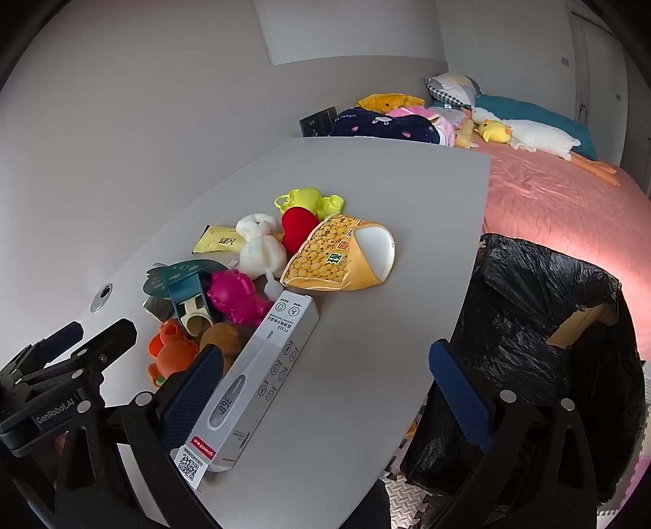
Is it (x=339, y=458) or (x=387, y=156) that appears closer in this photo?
(x=339, y=458)

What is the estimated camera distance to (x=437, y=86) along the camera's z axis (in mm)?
1260

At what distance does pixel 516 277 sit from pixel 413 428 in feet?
1.135

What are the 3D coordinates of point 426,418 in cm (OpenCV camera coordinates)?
(9.5, 13.8, 19.6)

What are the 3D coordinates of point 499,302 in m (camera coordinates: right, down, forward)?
(0.312, 0.051, 0.372)

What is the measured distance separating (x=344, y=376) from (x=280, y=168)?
0.409 m

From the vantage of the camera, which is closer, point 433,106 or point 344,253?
point 344,253

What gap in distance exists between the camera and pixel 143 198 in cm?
35.4

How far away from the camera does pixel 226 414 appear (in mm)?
132

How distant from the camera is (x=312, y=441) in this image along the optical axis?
5.36 inches

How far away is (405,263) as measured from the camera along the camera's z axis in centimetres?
22.3

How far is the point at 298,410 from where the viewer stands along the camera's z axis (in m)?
0.153

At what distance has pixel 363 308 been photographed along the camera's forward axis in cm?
20.0

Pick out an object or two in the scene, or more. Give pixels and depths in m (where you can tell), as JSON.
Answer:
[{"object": "table", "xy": [366, 387], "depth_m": 0.156}, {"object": "thermometer box", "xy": [260, 378], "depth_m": 0.148}, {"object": "black-lined trash bin", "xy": [541, 326]}]

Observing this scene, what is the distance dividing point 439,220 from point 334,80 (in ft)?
2.282

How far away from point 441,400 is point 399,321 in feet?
0.345

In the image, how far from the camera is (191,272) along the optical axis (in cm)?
19.1

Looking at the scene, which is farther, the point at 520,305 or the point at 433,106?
the point at 433,106
